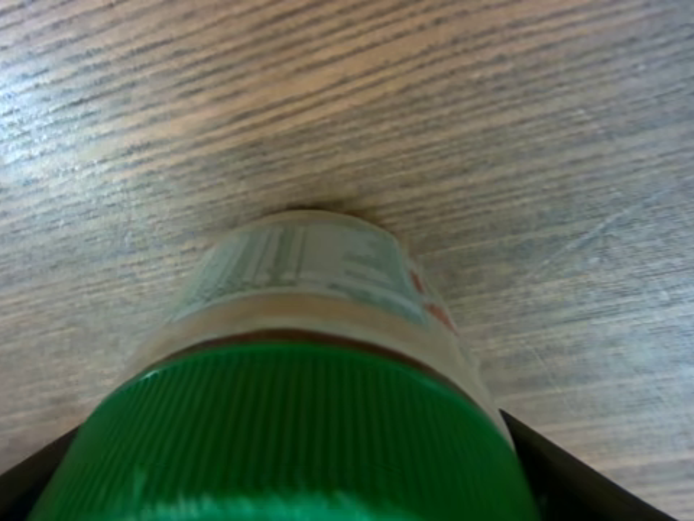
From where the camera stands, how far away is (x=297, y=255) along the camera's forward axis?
91 millimetres

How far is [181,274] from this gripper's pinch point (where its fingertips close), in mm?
52

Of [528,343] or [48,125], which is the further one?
[528,343]

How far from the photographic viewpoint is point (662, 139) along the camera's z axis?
0.362 feet

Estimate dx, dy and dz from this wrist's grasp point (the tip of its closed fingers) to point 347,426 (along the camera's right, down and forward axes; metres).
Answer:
(0.009, -0.015, -0.038)

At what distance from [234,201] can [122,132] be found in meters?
0.031

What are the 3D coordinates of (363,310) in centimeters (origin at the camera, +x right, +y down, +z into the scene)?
(0.2, 0.8, 7.6)

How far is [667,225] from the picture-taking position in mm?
118

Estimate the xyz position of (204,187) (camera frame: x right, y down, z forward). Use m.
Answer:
(-0.035, -0.018, 0.111)

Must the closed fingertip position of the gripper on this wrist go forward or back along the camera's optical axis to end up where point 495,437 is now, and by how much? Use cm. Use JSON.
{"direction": "back", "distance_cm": 2.4}

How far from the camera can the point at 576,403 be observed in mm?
136

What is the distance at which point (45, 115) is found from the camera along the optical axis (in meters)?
0.104

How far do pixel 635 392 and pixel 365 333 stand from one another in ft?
0.340

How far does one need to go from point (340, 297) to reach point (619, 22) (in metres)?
0.083

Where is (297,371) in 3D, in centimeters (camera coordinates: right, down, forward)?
(-0.7, 1.5, 6.2)

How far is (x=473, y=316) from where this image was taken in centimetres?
12.6

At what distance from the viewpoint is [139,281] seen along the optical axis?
4.70 inches

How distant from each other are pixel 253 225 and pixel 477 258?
0.056m

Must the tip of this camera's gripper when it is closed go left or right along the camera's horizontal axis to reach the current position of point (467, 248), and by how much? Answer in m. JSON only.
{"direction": "right", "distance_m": 0.038}

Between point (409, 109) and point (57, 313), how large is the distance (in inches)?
4.20

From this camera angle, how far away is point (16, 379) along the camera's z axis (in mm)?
130

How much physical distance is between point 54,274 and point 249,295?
0.074 m

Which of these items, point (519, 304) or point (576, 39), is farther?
point (519, 304)

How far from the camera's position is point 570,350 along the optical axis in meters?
0.130
